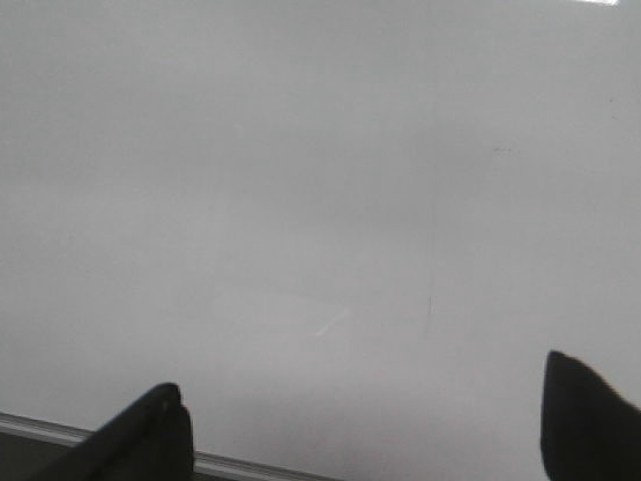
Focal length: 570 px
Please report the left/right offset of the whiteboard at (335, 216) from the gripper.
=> 18 mm left
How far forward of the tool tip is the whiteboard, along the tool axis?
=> approx. 206 mm
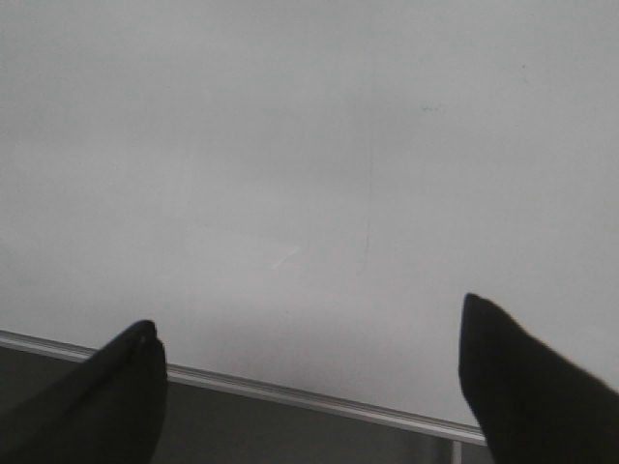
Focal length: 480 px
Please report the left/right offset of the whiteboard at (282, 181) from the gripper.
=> 20 mm left
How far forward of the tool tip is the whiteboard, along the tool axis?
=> approx. 206 mm
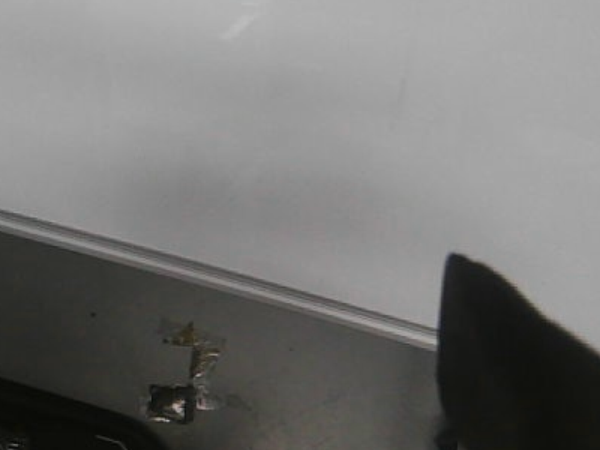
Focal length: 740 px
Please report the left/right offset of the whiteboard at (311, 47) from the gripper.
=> 39 mm right
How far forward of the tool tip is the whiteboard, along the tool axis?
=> approx. 190 mm
